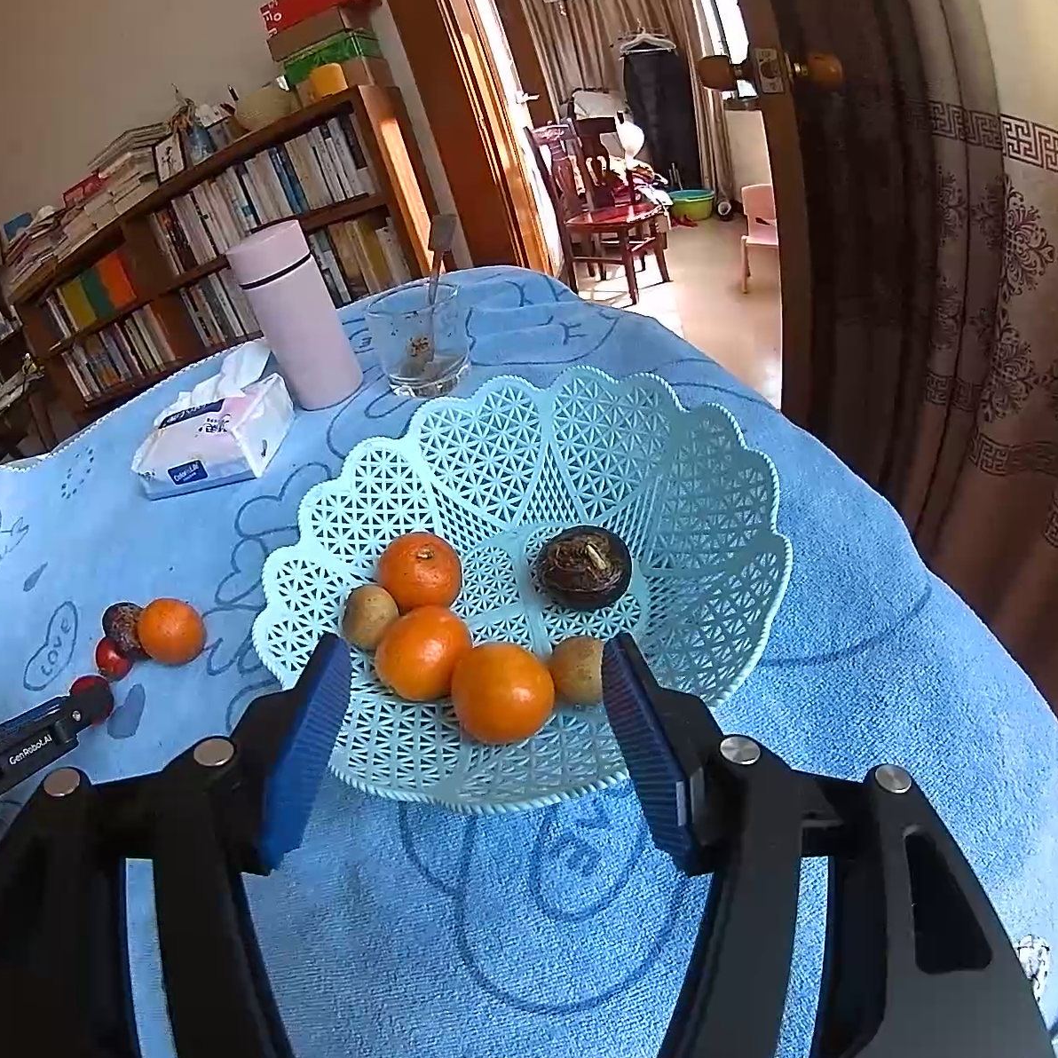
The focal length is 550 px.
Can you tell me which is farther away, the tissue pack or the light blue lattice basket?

the tissue pack

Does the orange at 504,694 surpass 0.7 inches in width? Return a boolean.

true

